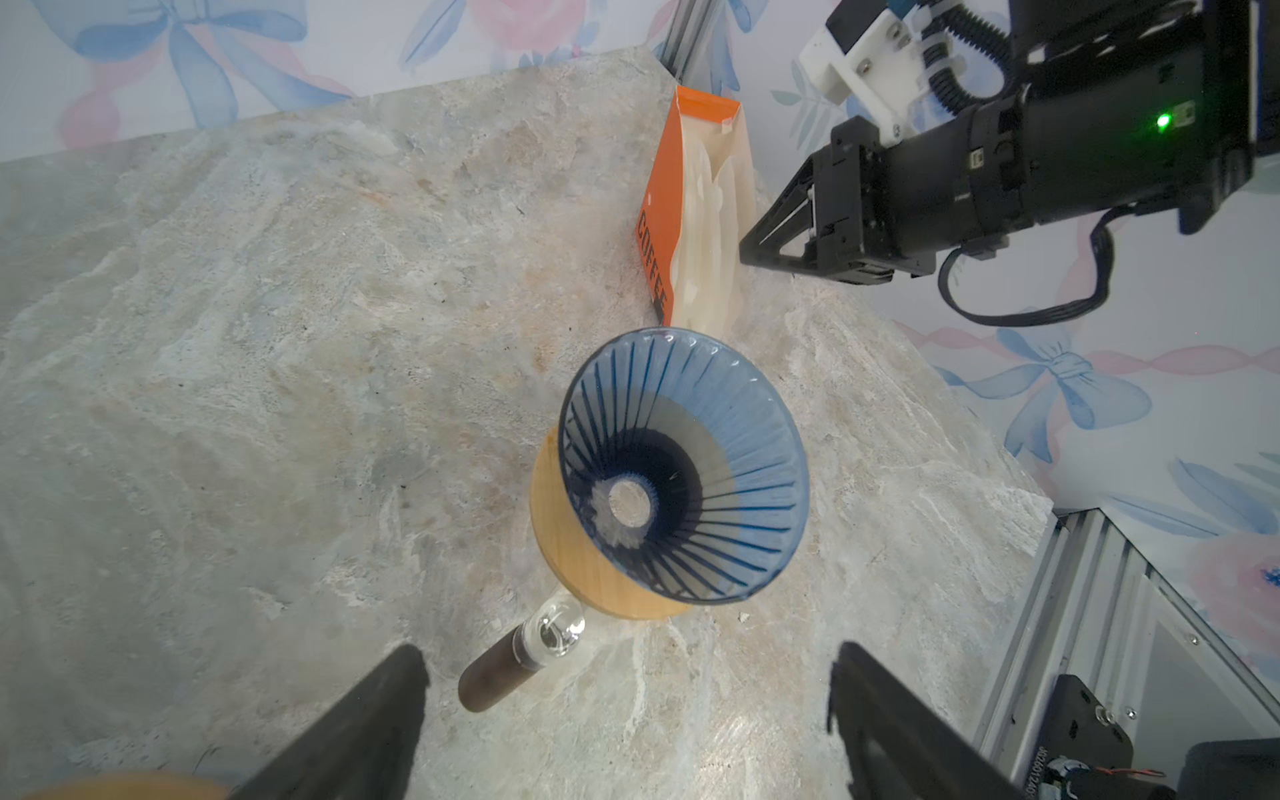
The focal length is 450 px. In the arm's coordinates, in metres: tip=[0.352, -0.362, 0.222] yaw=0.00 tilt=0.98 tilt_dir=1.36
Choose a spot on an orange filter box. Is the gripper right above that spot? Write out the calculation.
Orange filter box: at (700, 195)
Going straight down, the gripper lands at: (553, 666)
Error right in the picture ≈ 0.089 m
Error up in the picture ≈ 0.287 m
Picture right, in the arm's axes = (cos(yaw), sin(yaw)) = (cos(0.00), sin(0.00)) = (1.000, 0.000)
Picture up, in the arm's axes = (-sin(yaw), cos(yaw)) = (0.000, 1.000)
Move = error right × picture right + error up × picture up = 0.089 × (1.000, 0.000) + 0.287 × (0.000, 1.000) = (0.089, 0.287) m
New position = tip + move = (0.352, -0.362) + (0.089, 0.287) = (0.441, -0.075) m
Length of the move = √(0.089² + 0.287²) = 0.300 m
Lined up (within 0.02 m)? 0.300 ≥ 0.02, so no
